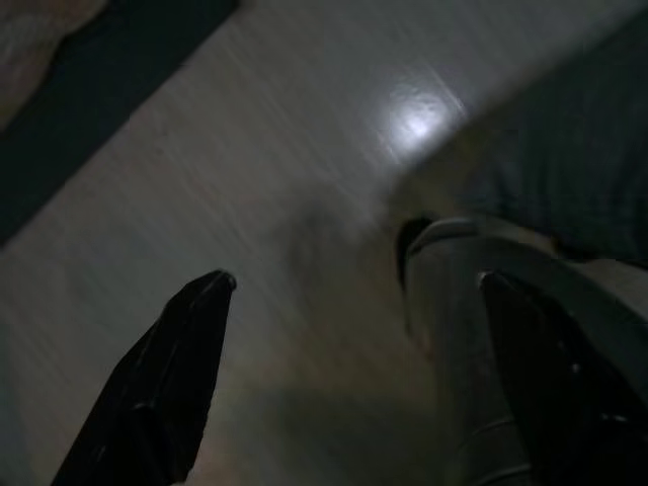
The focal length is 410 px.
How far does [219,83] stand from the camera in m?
0.574

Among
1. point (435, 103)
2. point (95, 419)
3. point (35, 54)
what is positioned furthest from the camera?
point (435, 103)

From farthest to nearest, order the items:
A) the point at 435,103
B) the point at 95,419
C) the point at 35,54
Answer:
the point at 435,103 → the point at 35,54 → the point at 95,419

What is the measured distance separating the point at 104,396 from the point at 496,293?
0.291 ft

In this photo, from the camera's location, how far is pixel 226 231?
2.090 feet

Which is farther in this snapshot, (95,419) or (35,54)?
(35,54)

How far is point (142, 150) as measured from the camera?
60.8 cm

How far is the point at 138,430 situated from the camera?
6.7cm

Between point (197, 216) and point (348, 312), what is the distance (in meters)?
0.273

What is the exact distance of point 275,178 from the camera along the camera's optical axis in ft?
1.977

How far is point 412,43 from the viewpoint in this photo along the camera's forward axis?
1.744 feet

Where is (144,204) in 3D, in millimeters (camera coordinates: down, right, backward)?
(-59, -280, -632)

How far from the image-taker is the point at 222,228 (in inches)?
25.05

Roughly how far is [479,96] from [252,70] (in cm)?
30.7

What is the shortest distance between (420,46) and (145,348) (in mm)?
553

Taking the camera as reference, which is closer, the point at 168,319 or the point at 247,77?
the point at 168,319

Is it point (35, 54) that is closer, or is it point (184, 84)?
point (35, 54)

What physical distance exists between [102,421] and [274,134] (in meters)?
0.557

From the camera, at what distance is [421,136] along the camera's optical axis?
22.20 inches

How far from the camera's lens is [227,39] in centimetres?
55.7

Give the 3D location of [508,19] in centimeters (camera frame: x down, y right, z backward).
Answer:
(-28.0, 22.8, -51.4)

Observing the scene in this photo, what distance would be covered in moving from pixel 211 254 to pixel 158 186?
5.06 inches

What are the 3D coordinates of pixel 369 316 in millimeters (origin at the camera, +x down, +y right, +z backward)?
(113, 64, -634)
